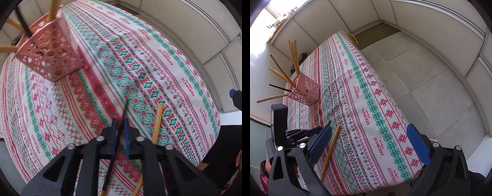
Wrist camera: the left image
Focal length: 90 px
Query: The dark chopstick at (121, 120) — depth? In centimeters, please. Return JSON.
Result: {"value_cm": 12.5}
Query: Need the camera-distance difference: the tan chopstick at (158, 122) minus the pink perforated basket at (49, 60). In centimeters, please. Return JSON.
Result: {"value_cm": 5.1}
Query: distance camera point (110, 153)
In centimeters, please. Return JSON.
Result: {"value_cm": 6.5}
